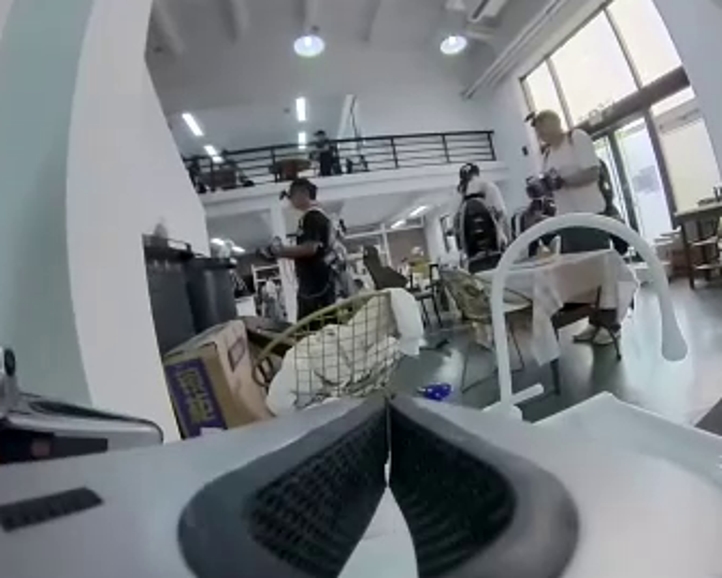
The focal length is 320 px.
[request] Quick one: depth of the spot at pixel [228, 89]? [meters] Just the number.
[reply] 5.048
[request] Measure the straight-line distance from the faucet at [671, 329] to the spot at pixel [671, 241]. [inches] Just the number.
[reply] 153.7
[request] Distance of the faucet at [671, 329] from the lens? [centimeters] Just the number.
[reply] 25.5
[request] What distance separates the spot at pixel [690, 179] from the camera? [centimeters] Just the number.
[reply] 287.8
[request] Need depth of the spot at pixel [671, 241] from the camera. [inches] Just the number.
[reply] 103.3
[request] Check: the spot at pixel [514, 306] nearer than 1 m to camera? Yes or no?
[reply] no
